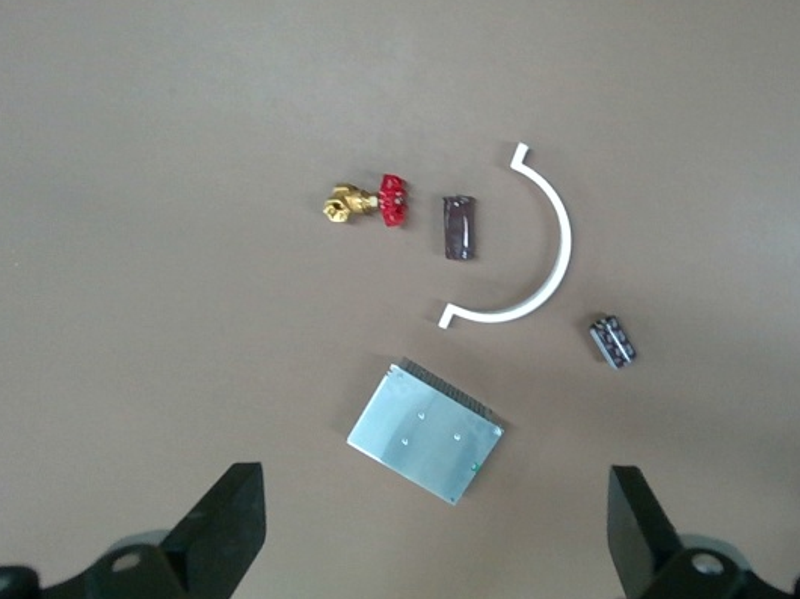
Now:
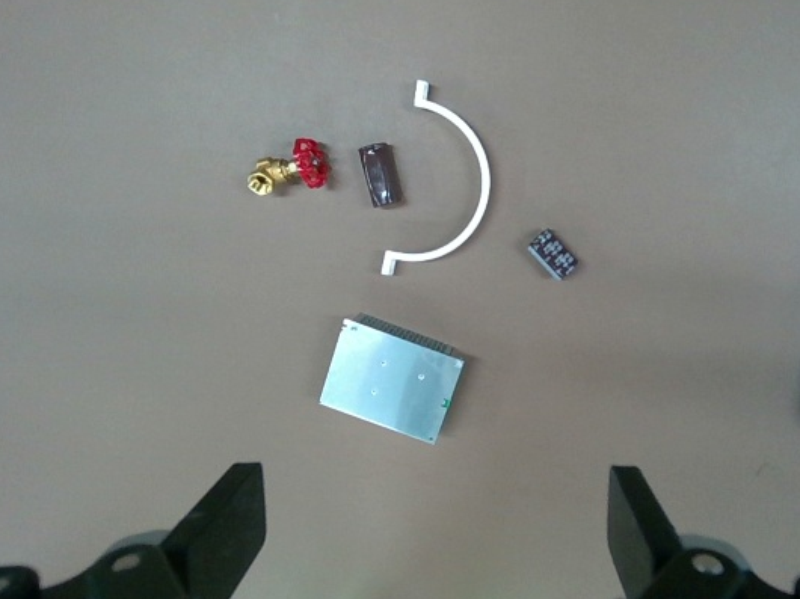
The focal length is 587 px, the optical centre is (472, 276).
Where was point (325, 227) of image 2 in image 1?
[389, 265]
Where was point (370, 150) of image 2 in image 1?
[456, 201]
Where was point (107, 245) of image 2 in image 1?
[156, 234]
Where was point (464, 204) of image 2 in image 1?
[535, 272]
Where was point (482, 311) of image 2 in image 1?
[528, 381]
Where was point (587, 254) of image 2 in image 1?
[646, 348]
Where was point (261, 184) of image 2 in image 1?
[336, 211]
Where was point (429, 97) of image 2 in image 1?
[525, 161]
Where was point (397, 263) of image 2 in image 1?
[455, 317]
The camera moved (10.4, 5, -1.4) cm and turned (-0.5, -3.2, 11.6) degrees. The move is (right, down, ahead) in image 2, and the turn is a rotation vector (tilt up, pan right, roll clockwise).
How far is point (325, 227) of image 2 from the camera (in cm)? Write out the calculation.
Same point in image 1: (389, 265)
Lens distortion: small
Without the rotation = (389, 265) rotated by (0.5, 3.2, -11.6) degrees = (421, 274)
Shift in x = 421 - 325 = 96 px
Pixels from centre = 421 - 472 = -51 px
Depth = (focal length * move right - pixels from centre * move ahead) / shift = (587 * 10.4 - (-51) * (-1.4)) / 96 = (6104.8 - 71.4) / 96 = 6033.4 / 96 = 62.8 cm
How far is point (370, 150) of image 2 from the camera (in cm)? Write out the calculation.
Same point in image 1: (456, 201)
Lens distortion: small
Without the rotation = (456, 201) rotated by (0.5, 3.2, -11.6) degrees = (473, 197)
Shift in x = 473 - 370 = 103 px
Pixels from centre = 473 - 472 = 1 px
Depth = (focal length * move right - pixels from centre * move ahead) / shift = (587 * 10.4 - 1 * (-1.4)) / 103 = (6104.8 - (-1.4)) / 103 = 6106.2 / 103 = 59.3 cm
